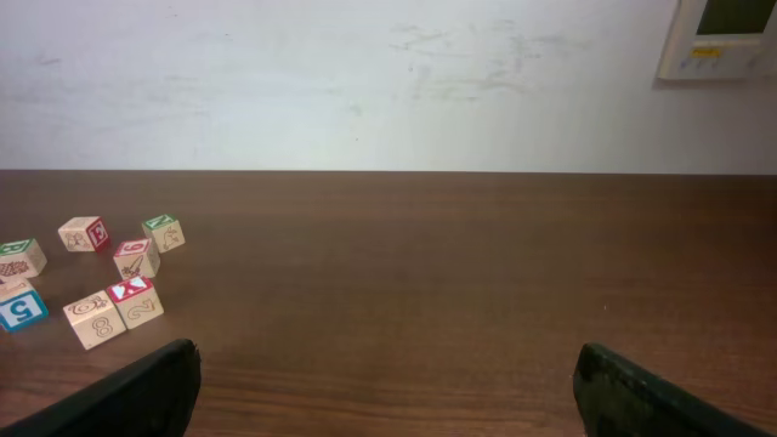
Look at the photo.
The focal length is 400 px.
remaining end effector advance to the blue-print cube at 22,308? Roughly is fine. Don't use digits. twenty centimetres
Which way to the pale block at 92,316 from the tool tip, left or right? left
Along the approach direction, how far must the gripper still advance to reach the pale outlined cube at 136,259? Roughly is fine. Don't use digits. twenty-six centimetres
I need to center on the pale outlined cube at 136,259. Shift left or right? left
What is the depth gap between the gripper fingertips and the pale block at 92,316, along the approach direction only? Roughly is fine. Don't use digits. eighteen centimetres
